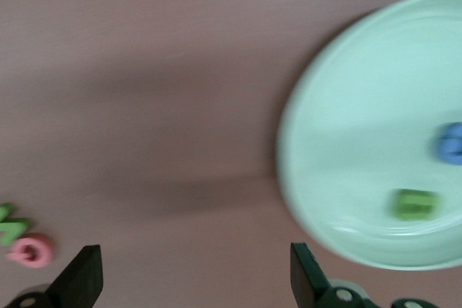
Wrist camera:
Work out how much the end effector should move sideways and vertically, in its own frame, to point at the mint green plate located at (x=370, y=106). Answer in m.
right 0.122 / up 0.070

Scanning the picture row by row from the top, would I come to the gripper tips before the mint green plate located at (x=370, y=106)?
no

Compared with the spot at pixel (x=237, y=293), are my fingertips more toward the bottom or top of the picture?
top

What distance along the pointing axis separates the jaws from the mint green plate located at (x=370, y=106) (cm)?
7.3

